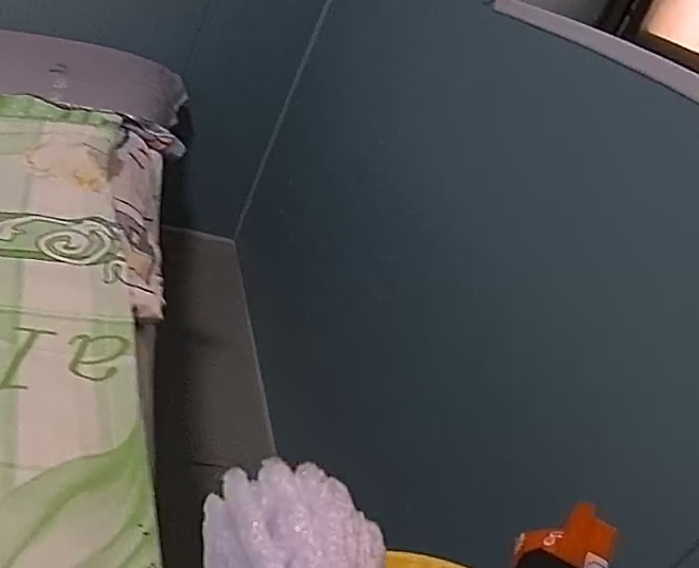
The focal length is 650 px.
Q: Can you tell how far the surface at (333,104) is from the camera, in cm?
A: Approx. 133.3 cm
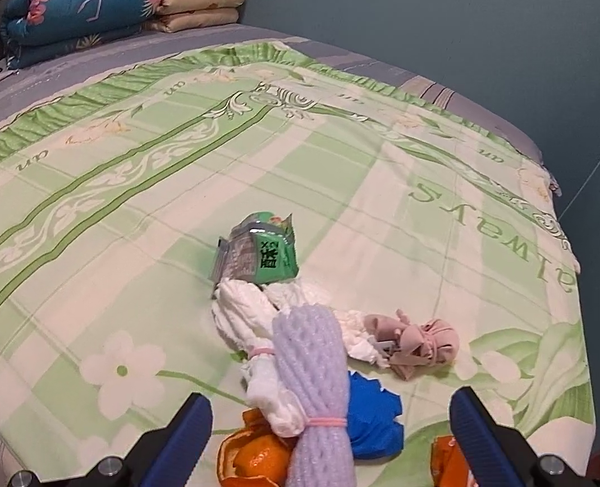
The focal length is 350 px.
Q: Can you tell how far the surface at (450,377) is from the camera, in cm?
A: Approx. 27.6 cm
